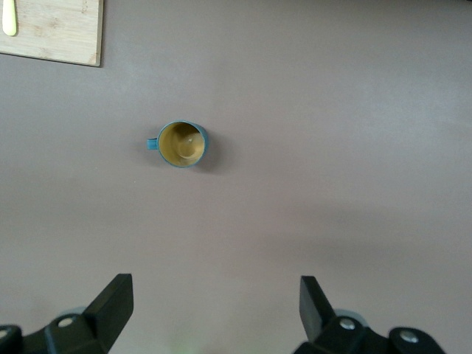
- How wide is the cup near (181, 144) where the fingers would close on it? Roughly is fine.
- 0.10 m
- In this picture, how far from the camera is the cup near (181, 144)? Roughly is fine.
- Maybe 0.58 m.
